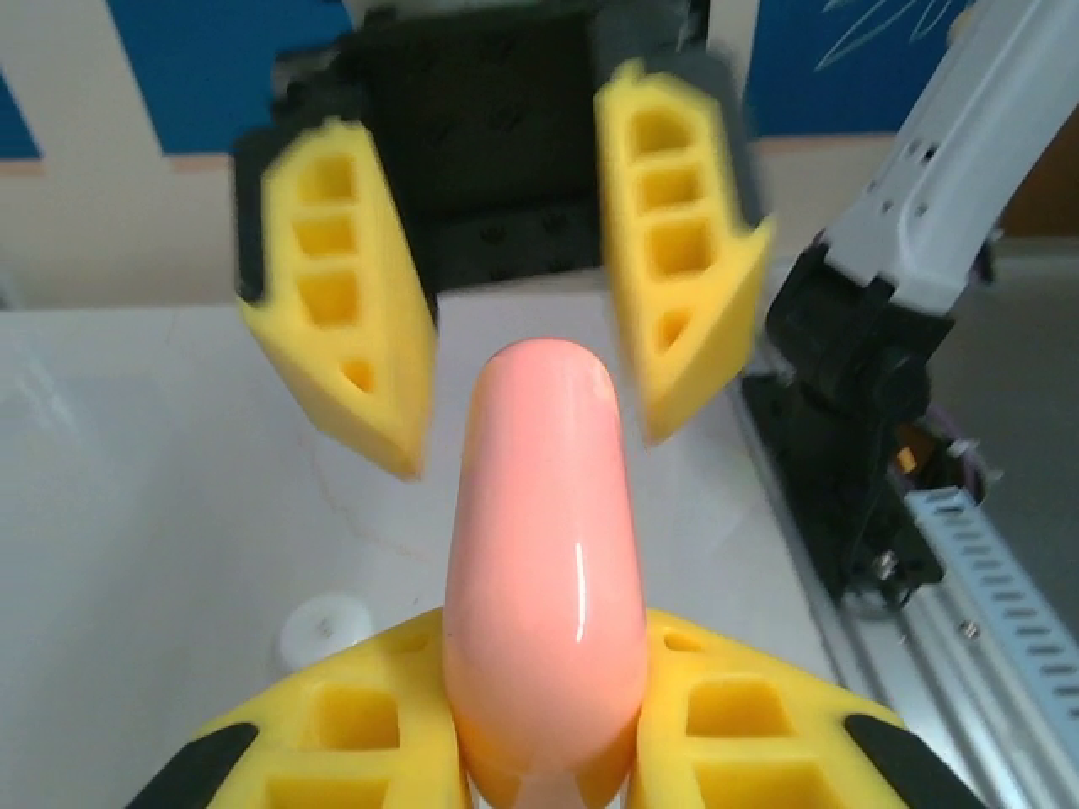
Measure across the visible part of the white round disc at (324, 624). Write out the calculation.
Physical span ≈ 4.7 cm
Edge pixels: (278, 646), (365, 606)
Span in the image = √((365 − 278)² + (646 − 606)²) = 96 px
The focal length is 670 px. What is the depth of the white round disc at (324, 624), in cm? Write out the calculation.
Depth = focal length × physical span / span in the image = 670 × 4.7 / 96 = 32.8 cm
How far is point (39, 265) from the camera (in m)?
0.680
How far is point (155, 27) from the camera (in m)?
0.554
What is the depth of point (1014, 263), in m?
0.680
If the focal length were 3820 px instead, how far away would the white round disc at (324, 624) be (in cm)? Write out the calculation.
Depth = focal length × physical span / span in the image = 3820 × 4.7 / 96 = 187.0 cm
